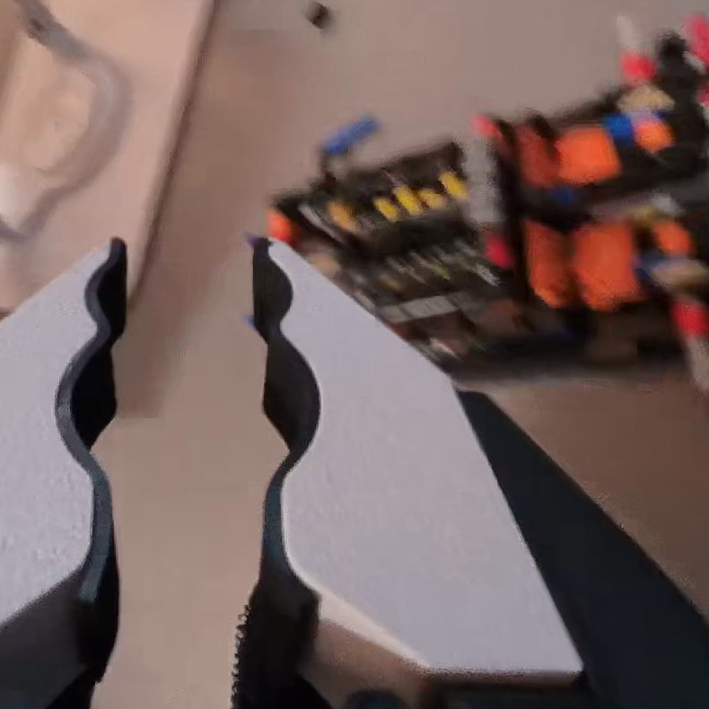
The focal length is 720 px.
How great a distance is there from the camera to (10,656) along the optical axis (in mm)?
61

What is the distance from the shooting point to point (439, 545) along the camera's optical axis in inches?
3.08

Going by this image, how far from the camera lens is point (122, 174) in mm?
368

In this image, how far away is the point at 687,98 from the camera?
22.9 cm

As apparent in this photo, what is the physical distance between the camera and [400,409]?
9.5cm

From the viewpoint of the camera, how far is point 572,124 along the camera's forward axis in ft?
0.845

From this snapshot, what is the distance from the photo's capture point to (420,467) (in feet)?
0.286

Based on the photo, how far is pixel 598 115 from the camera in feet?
0.833

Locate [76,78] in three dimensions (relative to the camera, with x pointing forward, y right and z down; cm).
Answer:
(40.0, -16.9, -16.7)

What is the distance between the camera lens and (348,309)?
113 millimetres
